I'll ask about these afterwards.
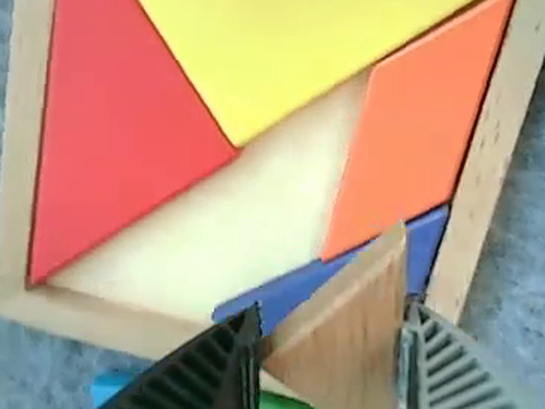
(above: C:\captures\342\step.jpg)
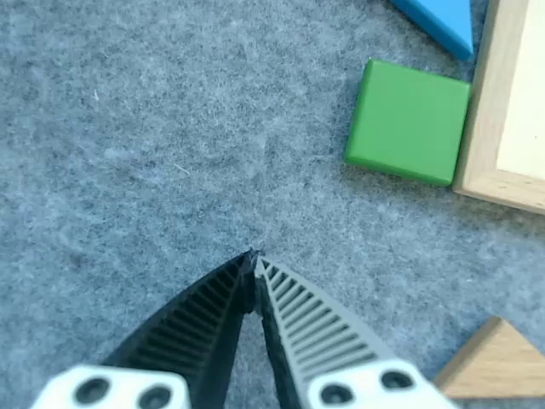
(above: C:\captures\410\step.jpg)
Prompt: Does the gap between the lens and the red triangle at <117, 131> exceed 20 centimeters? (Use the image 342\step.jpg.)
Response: No.

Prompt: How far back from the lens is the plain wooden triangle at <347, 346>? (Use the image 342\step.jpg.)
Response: Roughly 11.5 centimeters.

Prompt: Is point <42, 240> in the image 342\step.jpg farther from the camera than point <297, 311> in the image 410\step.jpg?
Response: Yes.

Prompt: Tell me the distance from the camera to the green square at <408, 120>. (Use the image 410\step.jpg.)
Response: Roughly 12.6 centimeters.

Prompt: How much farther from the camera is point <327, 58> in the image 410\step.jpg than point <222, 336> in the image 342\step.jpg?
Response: 2.4 centimeters.

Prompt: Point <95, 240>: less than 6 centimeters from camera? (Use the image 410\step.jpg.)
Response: No.

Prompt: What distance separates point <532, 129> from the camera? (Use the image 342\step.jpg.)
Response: Roughly 15.6 centimeters.

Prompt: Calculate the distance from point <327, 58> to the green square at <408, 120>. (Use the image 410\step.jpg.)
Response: Roughly 3.7 centimeters.

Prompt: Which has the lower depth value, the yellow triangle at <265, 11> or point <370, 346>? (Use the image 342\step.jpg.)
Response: Point <370, 346>.

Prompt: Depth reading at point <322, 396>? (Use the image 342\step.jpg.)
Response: Roughly 12.0 centimeters.

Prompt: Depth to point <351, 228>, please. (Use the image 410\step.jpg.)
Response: Roughly 13.3 centimeters.

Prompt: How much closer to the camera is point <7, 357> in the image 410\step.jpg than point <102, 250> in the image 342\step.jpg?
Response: 5.3 centimeters.

